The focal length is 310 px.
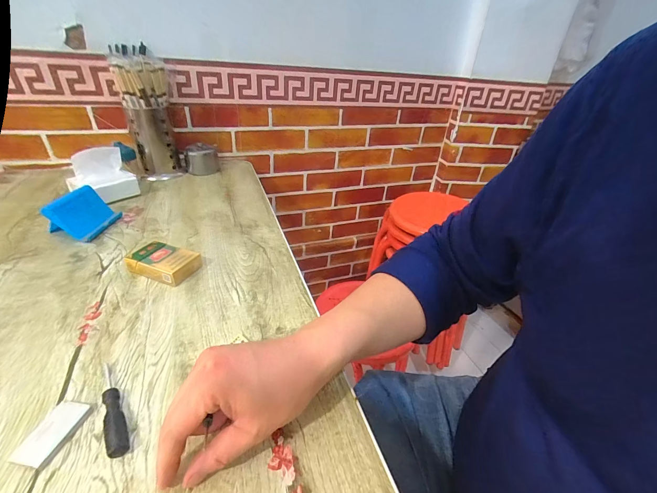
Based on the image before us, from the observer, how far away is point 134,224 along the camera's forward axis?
0.561 metres

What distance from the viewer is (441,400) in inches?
16.46

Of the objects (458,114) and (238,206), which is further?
(458,114)

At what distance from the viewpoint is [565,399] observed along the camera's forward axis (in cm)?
21.0

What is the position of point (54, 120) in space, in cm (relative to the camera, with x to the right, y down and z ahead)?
(-63.3, -29.2, 71.3)

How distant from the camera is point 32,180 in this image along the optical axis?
0.678 meters

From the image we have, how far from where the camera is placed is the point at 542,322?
23.2 centimetres

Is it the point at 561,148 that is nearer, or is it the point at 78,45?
the point at 561,148

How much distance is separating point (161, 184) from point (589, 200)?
0.789m

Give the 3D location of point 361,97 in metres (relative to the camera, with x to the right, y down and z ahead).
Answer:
(0.102, -0.463, 0.956)

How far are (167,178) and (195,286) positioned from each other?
0.459m

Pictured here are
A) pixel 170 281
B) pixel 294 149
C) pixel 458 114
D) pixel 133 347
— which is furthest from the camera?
pixel 458 114

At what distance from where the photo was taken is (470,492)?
33.8 centimetres

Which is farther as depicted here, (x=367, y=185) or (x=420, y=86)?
(x=367, y=185)

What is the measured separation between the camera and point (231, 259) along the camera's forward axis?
0.488 m

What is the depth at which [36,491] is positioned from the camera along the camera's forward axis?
9.02 inches

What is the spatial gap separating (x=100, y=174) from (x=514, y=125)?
1262 millimetres

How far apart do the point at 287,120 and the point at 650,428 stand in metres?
0.928

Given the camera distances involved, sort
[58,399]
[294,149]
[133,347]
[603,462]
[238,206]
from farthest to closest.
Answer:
1. [294,149]
2. [238,206]
3. [133,347]
4. [58,399]
5. [603,462]

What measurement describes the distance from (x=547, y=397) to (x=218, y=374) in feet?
0.788

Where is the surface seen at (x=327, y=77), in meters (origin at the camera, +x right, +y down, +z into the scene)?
(-0.004, -0.474, 0.864)

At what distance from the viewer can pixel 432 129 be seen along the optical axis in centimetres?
112.4

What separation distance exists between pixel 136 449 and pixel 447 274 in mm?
336
